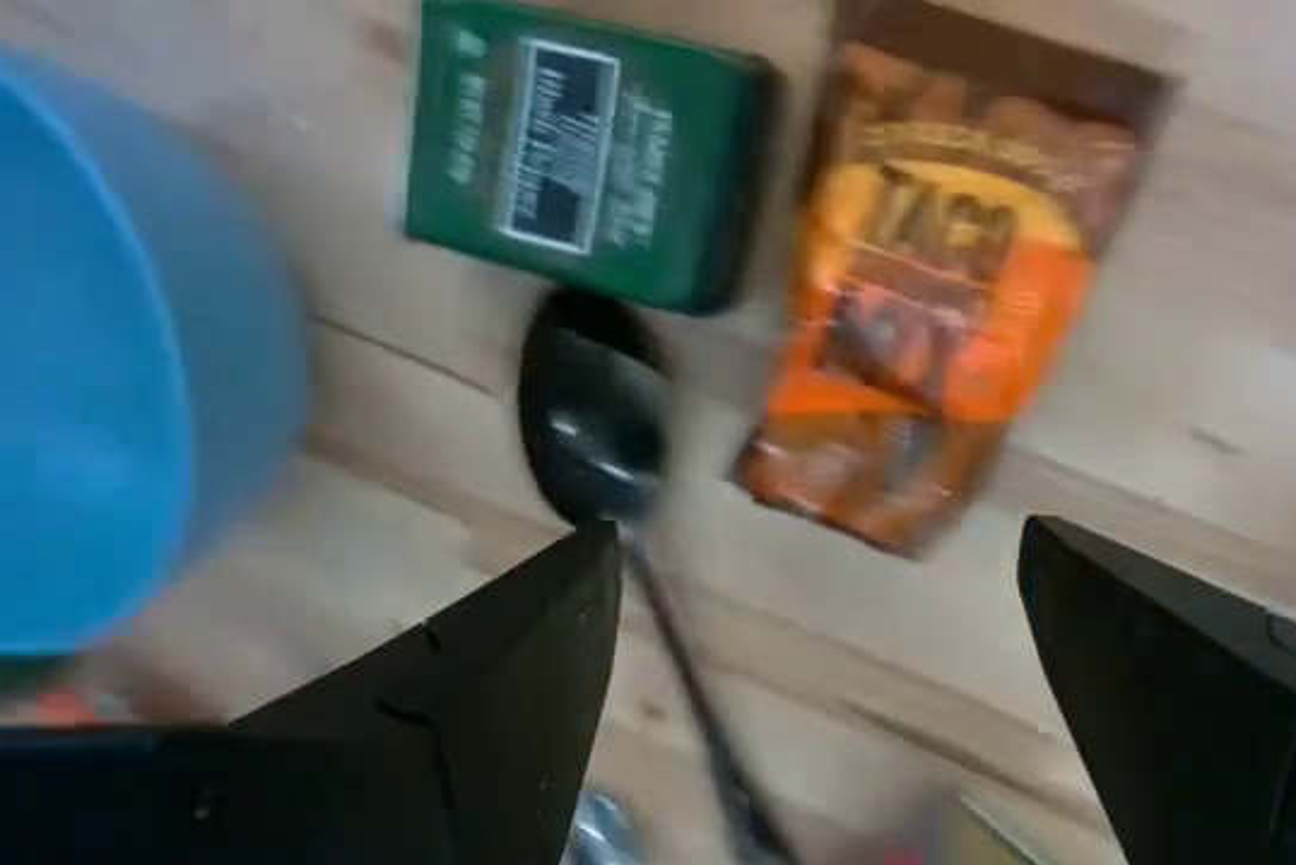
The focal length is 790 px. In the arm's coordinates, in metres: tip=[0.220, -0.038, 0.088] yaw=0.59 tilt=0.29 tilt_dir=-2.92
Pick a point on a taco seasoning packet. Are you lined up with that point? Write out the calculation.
Taco seasoning packet: at (945, 307)
Where the gripper would land: (900, 430)
Gap right in the picture ~ 0.009 m
Gap up in the picture ~ 0.028 m
Picture right, in the arm's axes = (cos(yaw), sin(yaw)) = (cos(0.59), sin(0.59)) = (0.831, 0.556)
Picture up, in the arm's axes = (-sin(yaw), cos(yaw)) = (-0.556, 0.831)
Move = gap right * picture right + gap up * picture up = 0.009 * (0.831, 0.556) + 0.028 * (-0.556, 0.831) = (-0.008, 0.028) m
New position = tip + move = (0.220, -0.038) + (-0.008, 0.028) = (0.212, -0.010) m
Distance to move = sqrt((-0.008)**2 + 0.028**2) = 0.029 m
Lined up (within 0.02 m)? 0.029 >= 0.02, so no
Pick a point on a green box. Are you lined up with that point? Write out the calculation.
Green box: at (584, 148)
Where the gripper would land: (900, 430)
Gap right in the picture ~ -0.072 m
Gap up in the picture ~ 0.061 m
Picture right, in the arm's axes = (cos(yaw), sin(yaw)) = (cos(0.59), sin(0.59)) = (0.831, 0.556)
Picture up, in the arm's axes = (-sin(yaw), cos(yaw)) = (-0.556, 0.831)
Move = gap right * picture right + gap up * picture up = -0.072 * (0.831, 0.556) + 0.061 * (-0.556, 0.831) = (-0.094, 0.011) m
New position = tip + move = (0.220, -0.038) + (-0.094, 0.011) = (0.126, -0.027) m
Distance to move = sqrt((-0.094)**2 + 0.011**2) = 0.095 m
Lined up (within 0.02 m)? 0.095 >= 0.02, so no
